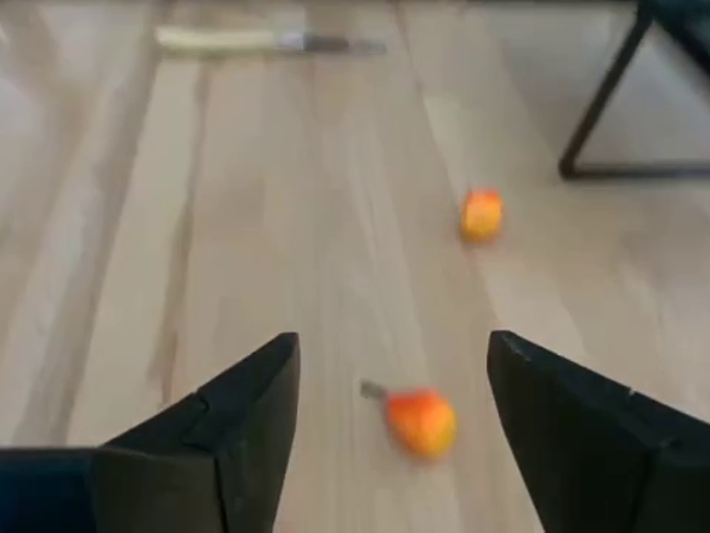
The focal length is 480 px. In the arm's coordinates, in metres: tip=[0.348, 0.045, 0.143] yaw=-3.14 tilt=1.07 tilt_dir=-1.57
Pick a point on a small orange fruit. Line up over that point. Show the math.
Small orange fruit: at (481, 216)
Going straight down, the gripper lands at: (365, 511)
Gap right in the image ≈ 0.078 m
Gap up in the image ≈ 0.174 m
Image right, in the arm's axes = (cos(yaw), sin(yaw)) = (cos(-3.14), sin(-3.14)) = (-1.000, -0.002)
Image up, in the arm's axes = (-sin(yaw), cos(yaw)) = (0.002, -1.000)
Move = gap right × image right + gap up × image up = 0.078 × (-1.000, -0.002) + 0.174 × (0.002, -1.000) = (-0.078, -0.174) m
Goal = tip + move = (0.348, 0.045) + (-0.078, -0.174) = (0.270, -0.129) m
Length of the move = √((-0.078)² + (-0.174)²) = 0.191 m
Lined up already (within 0.02 m)? 0.191 ≥ 0.02, so no
